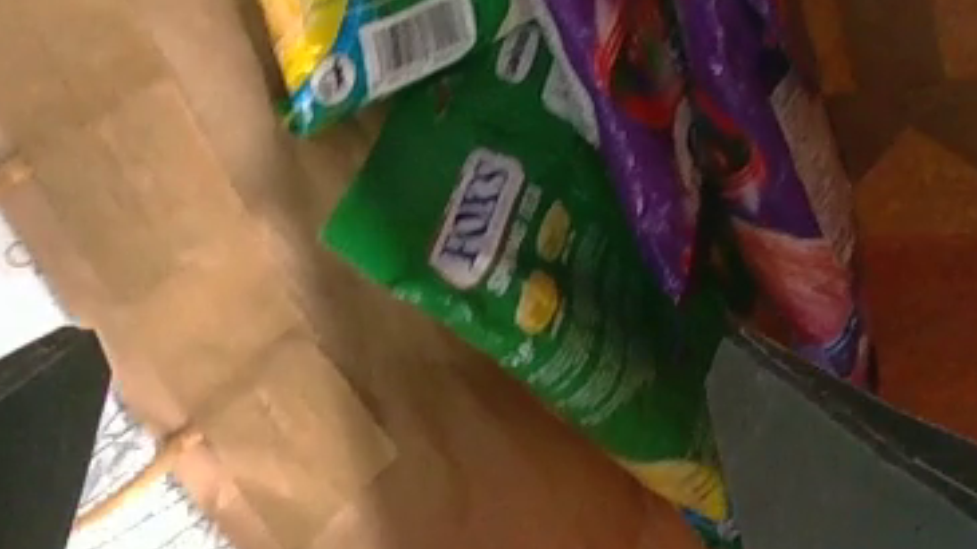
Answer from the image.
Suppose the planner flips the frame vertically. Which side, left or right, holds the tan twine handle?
left
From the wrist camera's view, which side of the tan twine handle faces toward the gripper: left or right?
right
